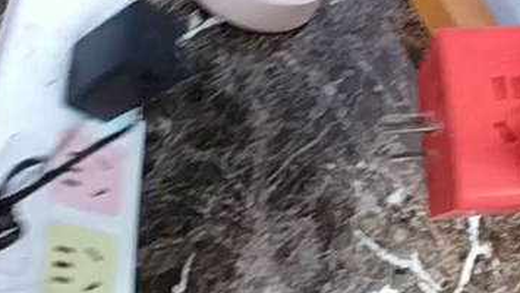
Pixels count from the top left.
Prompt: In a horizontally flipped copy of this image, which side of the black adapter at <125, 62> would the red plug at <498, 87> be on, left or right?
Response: Left.

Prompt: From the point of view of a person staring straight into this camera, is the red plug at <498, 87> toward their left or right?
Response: Left.

